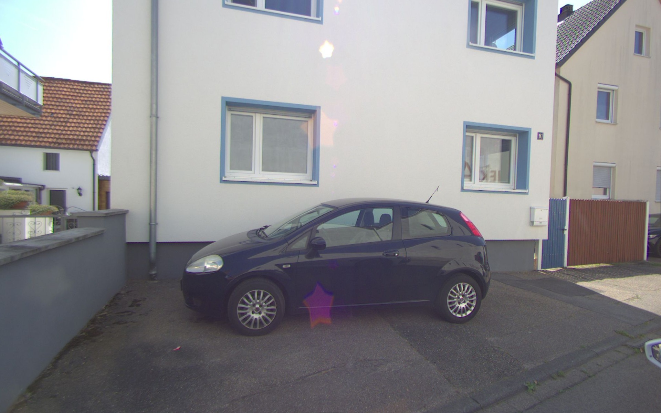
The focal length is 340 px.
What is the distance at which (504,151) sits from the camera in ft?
26.4

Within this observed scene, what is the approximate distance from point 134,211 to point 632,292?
345 inches

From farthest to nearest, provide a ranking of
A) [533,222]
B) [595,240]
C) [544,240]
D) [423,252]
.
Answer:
[595,240] → [544,240] → [533,222] → [423,252]

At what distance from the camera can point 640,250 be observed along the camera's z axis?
9957 mm

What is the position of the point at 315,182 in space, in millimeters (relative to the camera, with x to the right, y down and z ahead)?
(-329, -460, 6251)

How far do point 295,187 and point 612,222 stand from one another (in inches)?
351

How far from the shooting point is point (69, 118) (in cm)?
1866

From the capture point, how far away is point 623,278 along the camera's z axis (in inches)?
281

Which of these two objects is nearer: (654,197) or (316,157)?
(316,157)

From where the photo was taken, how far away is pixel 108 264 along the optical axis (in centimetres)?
470

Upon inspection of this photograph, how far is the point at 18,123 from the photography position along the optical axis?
17574 millimetres

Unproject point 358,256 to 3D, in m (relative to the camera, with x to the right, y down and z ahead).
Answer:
(0.28, 0.52, 3.82)

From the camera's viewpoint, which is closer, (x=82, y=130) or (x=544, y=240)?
(x=544, y=240)

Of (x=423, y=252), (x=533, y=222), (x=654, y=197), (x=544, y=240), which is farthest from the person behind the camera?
(x=654, y=197)

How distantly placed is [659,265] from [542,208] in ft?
14.4

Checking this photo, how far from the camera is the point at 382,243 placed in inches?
156

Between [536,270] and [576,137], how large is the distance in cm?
819

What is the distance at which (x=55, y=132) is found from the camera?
17707 mm

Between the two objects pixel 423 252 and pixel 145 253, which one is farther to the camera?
pixel 145 253

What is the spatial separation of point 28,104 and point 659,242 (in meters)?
20.6

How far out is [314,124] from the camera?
20.3 feet

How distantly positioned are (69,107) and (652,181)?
28913 millimetres

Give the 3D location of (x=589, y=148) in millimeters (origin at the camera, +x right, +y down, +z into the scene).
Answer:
(9914, -2251, 13100)
